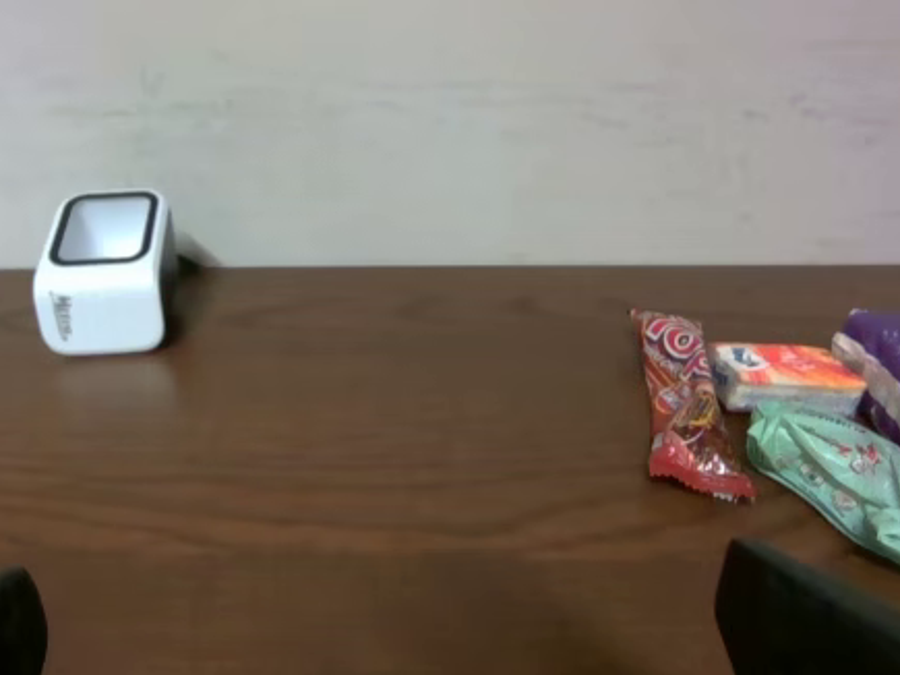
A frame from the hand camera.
side-to-side offset of the snack bar wrapper at 890,504 from fingertips
right by 0.236 m
Along the gripper's pointing direction, how far is the fingertip plane from the snack bar wrapper at 890,504?
0.176 m
